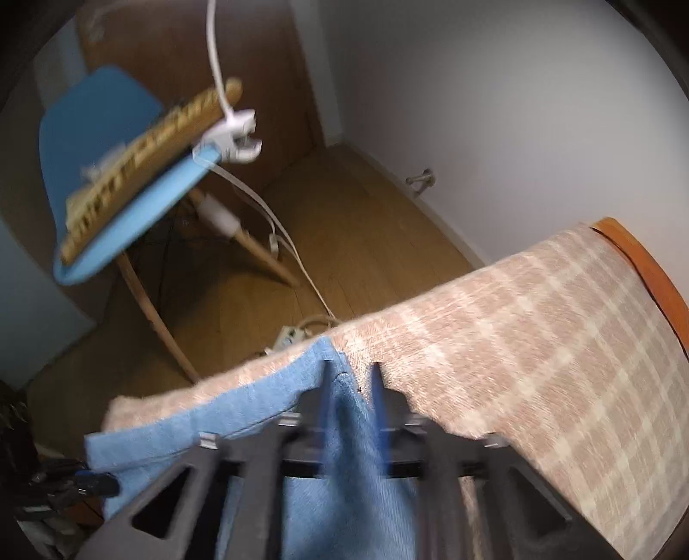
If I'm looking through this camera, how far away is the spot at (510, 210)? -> Looks like 38.4 centimeters.
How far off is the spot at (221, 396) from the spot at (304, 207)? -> approx 72.4 centimeters
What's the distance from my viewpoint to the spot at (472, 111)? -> It's 34.4 centimeters away.
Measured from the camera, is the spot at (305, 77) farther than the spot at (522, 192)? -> Yes.
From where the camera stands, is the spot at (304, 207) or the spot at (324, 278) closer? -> Closer: the spot at (324, 278)
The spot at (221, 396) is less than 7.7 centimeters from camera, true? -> No.
